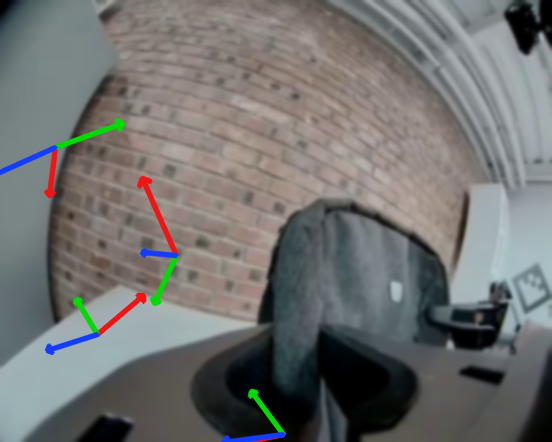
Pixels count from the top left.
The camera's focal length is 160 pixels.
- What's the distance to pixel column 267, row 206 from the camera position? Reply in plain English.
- From where the picture was taken, pixel column 267, row 206 is about 53.7 cm away.
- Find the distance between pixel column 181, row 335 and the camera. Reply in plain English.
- The camera is separated from pixel column 181, row 335 by 37.0 cm.
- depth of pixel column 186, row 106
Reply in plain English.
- Pixel column 186, row 106 lies at roughly 48.1 cm from the camera.
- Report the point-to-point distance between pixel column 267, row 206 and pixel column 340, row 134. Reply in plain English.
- The Euclidean distance from pixel column 267, row 206 to pixel column 340, row 134 measures 40.4 cm.
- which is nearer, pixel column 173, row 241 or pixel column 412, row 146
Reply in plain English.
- Out of pixel column 173, row 241 and pixel column 412, row 146, closest to the camera is pixel column 173, row 241.
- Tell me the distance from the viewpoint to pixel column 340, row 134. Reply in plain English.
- Seen from the camera, pixel column 340, row 134 lies at a depth of 58.4 cm.
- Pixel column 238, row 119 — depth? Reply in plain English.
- From the lens, pixel column 238, row 119 is about 51.5 cm away.
